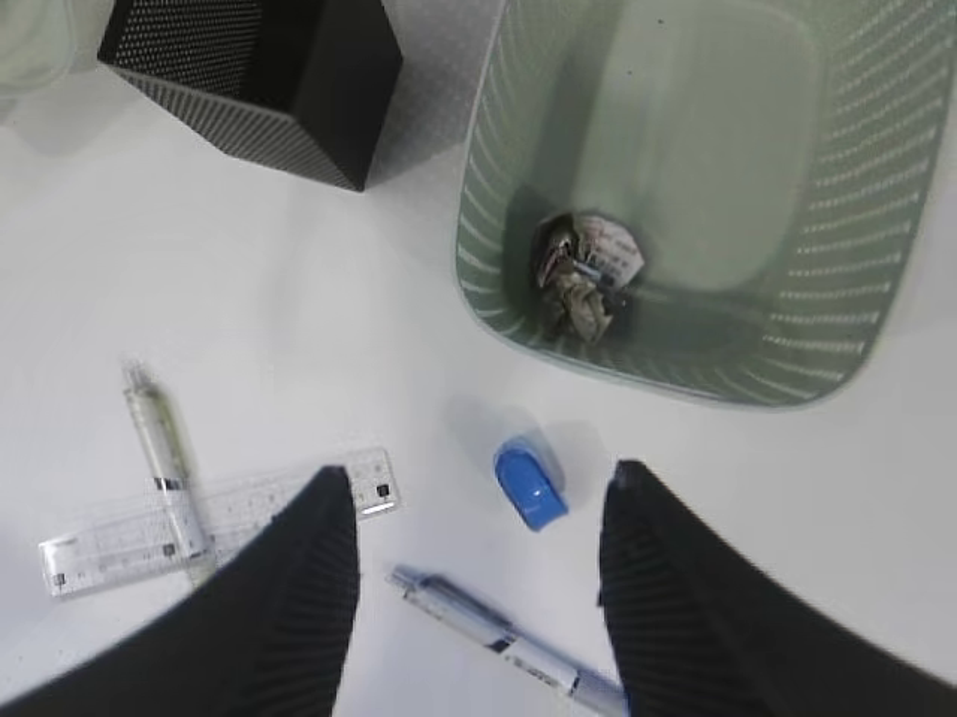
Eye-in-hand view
Query: How far must I translate sideways so my jaws align with the sage-green basket at x=494, y=179?
Result: Right 1.2 cm
Query: How much more must the gripper move forward for its fingers to be level with the sage-green basket at x=494, y=179?
Result: 21.0 cm
